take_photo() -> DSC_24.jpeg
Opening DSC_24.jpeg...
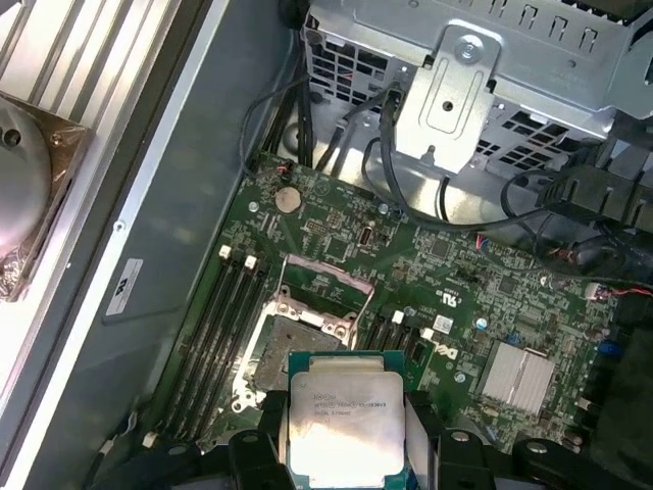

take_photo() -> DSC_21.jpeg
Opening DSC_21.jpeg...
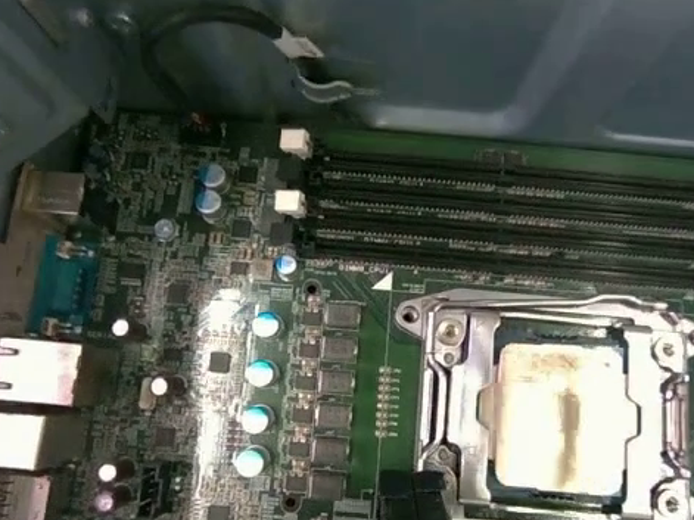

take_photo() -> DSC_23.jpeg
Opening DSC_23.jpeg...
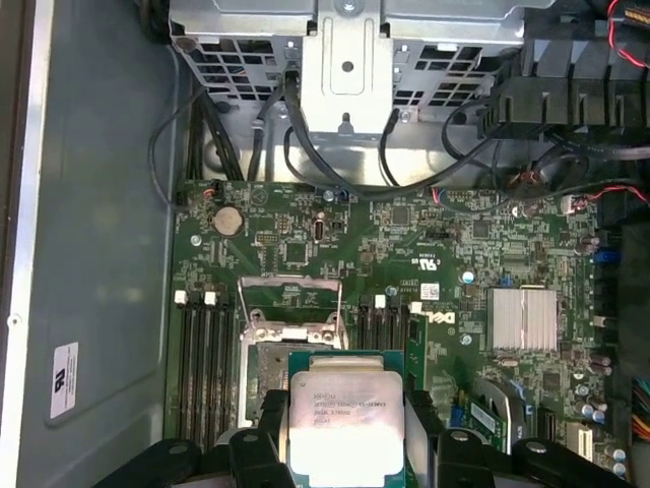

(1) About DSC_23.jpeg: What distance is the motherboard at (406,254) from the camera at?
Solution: Roughly 0.288 m.
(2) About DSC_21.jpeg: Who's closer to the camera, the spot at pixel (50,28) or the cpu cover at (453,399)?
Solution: The spot at pixel (50,28).
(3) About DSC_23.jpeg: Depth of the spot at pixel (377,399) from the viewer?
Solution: Roughly 0.154 m.
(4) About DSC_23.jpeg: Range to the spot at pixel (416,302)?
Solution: Roughly 0.266 m.
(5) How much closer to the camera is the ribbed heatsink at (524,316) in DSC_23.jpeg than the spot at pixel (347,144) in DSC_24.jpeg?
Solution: 0.059 m.
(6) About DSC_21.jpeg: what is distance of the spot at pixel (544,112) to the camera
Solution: Roughly 0.183 m.
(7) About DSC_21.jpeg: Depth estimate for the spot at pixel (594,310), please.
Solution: Roughly 0.185 m.
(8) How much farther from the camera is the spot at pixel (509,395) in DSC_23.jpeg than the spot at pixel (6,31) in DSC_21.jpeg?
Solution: 0.099 m.
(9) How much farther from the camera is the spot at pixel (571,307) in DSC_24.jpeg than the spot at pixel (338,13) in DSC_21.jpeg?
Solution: 0.159 m.
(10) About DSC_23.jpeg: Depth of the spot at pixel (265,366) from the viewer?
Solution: Roughly 0.281 m.
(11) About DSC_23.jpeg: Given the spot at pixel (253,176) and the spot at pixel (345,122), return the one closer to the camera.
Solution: The spot at pixel (345,122).
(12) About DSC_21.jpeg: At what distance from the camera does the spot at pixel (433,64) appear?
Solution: Roughly 0.168 m.
